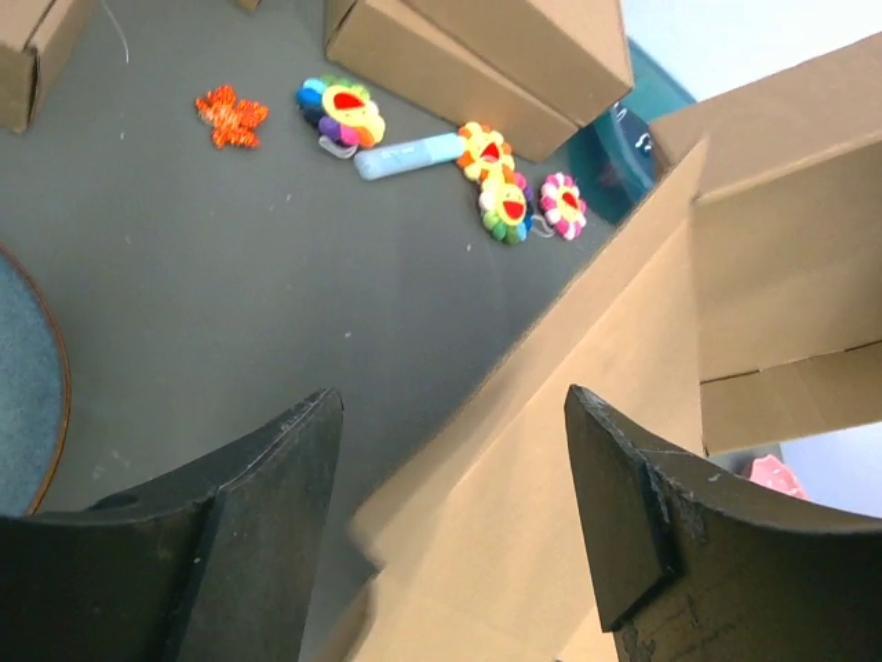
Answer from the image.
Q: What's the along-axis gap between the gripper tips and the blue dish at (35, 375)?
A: In the pointing direction, the distance still to close between the jaws and the blue dish at (35, 375) is 55 millimeters.
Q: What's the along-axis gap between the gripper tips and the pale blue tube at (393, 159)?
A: In the pointing direction, the distance still to close between the jaws and the pale blue tube at (393, 159) is 307 millimeters.
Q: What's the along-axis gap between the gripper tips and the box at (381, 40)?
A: In the pointing direction, the distance still to close between the jaws and the box at (381, 40) is 380 millimeters.
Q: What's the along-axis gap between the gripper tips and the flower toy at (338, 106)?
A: In the pointing direction, the distance still to close between the jaws and the flower toy at (338, 106) is 318 millimeters.
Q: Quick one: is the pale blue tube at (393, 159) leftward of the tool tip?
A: yep
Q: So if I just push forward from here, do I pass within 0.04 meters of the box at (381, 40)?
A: nope
